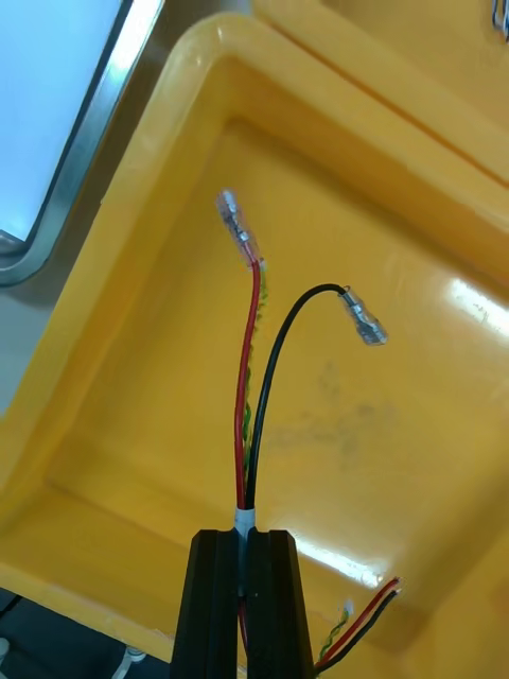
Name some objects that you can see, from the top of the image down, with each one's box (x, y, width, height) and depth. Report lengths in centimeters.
- yellow plastic bin: [253, 0, 256, 187], 22.0 cm
- metal tray: [0, 0, 168, 289], 20.6 cm
- yellow plastic bin: [0, 15, 509, 664], 27.9 cm

